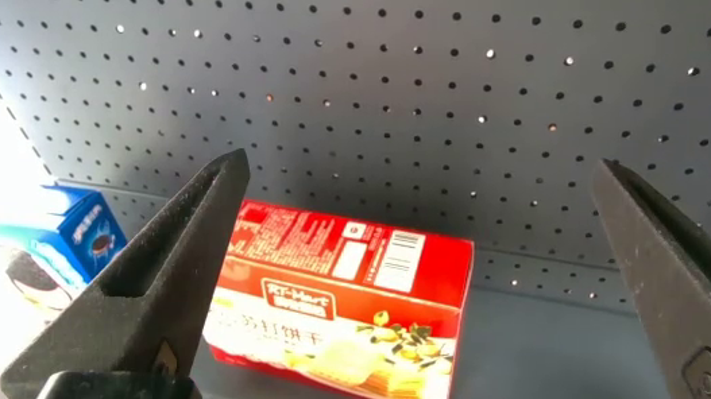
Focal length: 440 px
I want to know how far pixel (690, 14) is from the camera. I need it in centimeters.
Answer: It's about 23.9 cm away.
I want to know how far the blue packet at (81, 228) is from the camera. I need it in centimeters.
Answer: It's about 36.1 cm away.
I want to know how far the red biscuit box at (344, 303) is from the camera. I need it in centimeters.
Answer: It's about 27.8 cm away.
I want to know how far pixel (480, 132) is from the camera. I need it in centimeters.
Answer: It's about 33.3 cm away.
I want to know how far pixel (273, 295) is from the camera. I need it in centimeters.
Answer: It's about 29.7 cm away.
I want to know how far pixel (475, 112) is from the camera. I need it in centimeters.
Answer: It's about 32.4 cm away.
